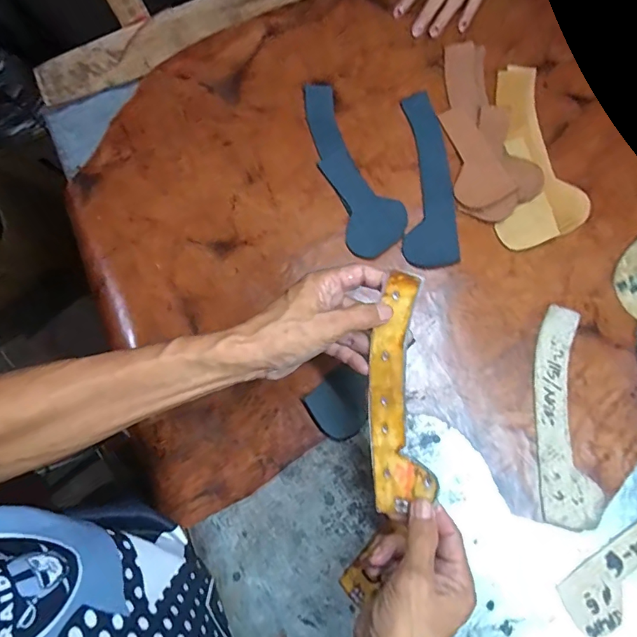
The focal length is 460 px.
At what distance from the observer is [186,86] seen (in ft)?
1.82

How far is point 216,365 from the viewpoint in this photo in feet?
1.13

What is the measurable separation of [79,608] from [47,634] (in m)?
0.03

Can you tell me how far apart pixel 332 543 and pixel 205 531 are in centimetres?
12.1

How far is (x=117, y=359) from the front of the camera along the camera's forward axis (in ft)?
1.11

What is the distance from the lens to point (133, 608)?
0.977 feet

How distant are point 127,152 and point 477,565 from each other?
0.57 metres

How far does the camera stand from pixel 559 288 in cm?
47.4

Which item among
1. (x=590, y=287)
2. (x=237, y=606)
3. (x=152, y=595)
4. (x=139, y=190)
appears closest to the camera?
(x=152, y=595)

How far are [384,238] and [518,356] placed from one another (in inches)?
7.23

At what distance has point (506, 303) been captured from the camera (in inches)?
18.81

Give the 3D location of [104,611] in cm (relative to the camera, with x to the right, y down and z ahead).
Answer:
(-12.8, 17.6, 27.6)

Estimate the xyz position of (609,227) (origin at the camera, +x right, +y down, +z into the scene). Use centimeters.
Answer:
(30.8, -9.7, 48.7)

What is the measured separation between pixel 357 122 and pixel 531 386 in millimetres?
346

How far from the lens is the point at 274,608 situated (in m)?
0.42

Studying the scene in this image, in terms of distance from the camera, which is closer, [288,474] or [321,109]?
[288,474]

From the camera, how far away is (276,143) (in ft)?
1.75

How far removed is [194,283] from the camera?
1.645 feet

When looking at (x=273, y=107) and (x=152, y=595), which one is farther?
(x=273, y=107)

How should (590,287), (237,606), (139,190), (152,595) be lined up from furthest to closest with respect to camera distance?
(139,190), (590,287), (237,606), (152,595)

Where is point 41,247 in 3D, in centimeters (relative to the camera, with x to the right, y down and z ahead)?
(-78.9, -20.1, 130.8)

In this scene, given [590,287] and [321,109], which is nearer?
[590,287]

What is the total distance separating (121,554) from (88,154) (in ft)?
1.46
